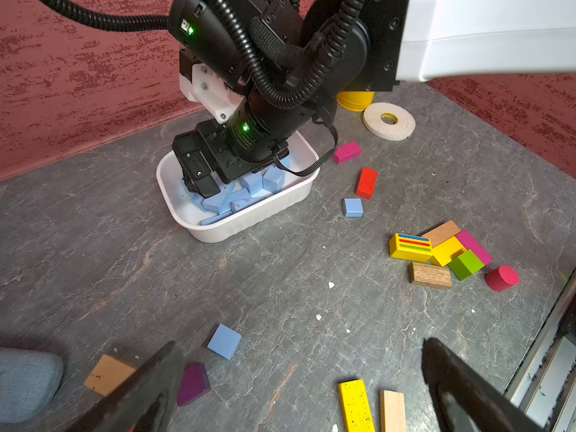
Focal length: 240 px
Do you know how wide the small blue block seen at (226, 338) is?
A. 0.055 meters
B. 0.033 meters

B

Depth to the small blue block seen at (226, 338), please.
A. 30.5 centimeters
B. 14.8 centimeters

A

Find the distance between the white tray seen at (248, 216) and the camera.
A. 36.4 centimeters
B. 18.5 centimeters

A

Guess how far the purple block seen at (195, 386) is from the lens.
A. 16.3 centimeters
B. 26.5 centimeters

B

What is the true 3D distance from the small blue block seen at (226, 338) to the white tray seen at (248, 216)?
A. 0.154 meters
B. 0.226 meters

A

